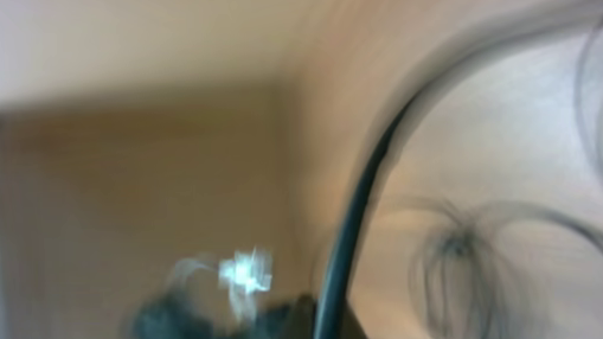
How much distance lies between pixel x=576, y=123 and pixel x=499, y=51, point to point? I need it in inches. 3.4 inches
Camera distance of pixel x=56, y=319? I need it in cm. 82.2 centimetres
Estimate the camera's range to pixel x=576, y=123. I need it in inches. 9.5 inches
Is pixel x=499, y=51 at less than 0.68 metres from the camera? yes
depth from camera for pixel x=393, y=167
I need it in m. 0.466 metres
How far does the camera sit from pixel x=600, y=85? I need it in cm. 22.5 centimetres
